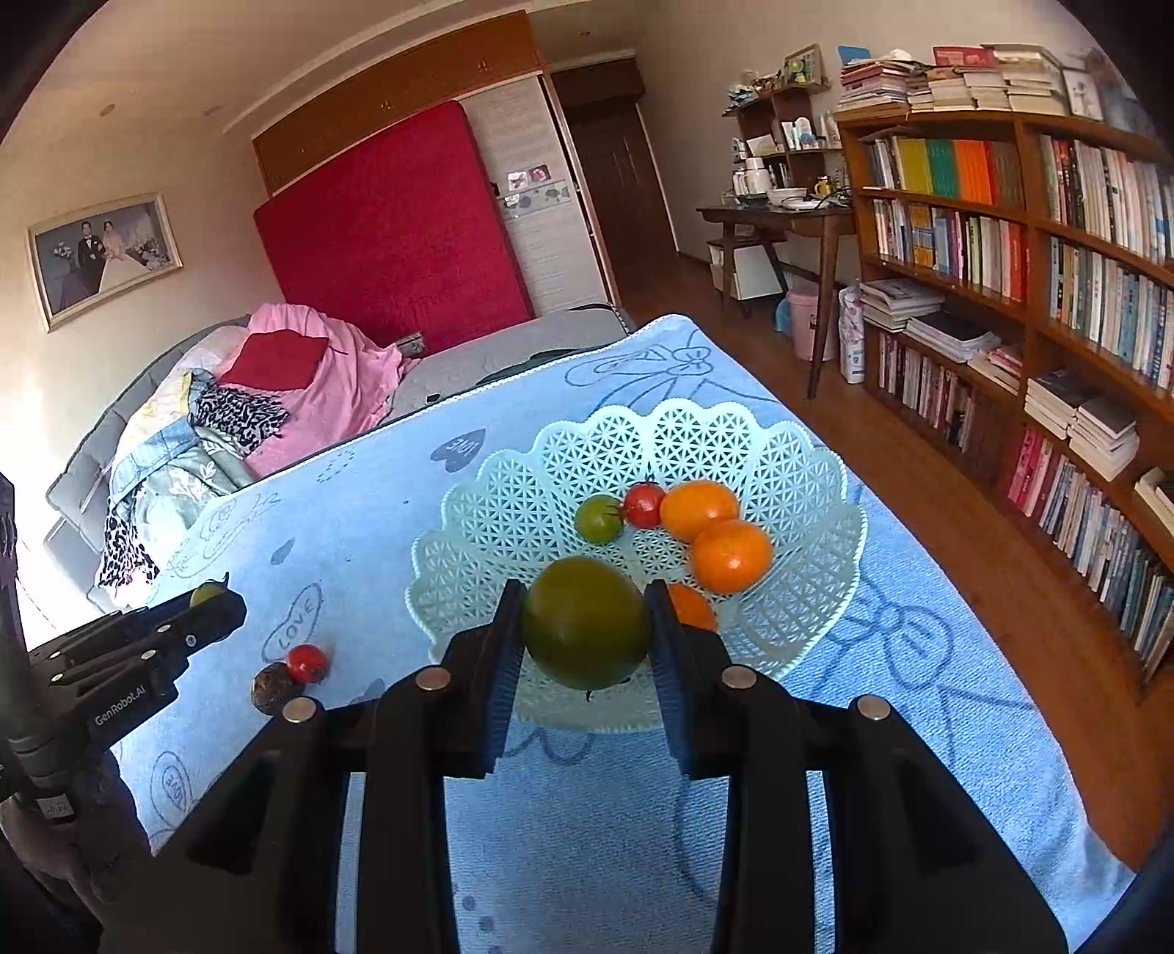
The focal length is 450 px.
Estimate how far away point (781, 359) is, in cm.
199.5
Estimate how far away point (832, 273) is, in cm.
133.0
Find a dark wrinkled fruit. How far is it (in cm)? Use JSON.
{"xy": [275, 687], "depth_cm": 22.1}
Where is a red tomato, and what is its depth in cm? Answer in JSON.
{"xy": [642, 501], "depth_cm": 25.9}
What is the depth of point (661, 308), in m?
3.141
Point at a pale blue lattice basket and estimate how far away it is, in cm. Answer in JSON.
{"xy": [511, 521], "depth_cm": 27.1}
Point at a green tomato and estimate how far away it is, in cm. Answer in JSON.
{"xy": [596, 518], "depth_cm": 25.8}
